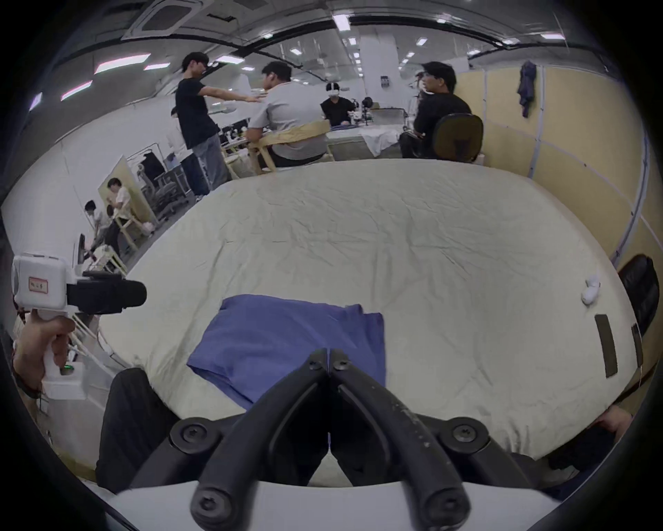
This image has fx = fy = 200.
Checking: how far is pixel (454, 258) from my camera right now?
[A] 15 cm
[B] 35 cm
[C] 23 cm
[B] 35 cm
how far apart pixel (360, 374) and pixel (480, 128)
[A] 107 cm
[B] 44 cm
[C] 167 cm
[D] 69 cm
[C] 167 cm
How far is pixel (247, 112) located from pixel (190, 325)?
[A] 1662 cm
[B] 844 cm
[B] 844 cm
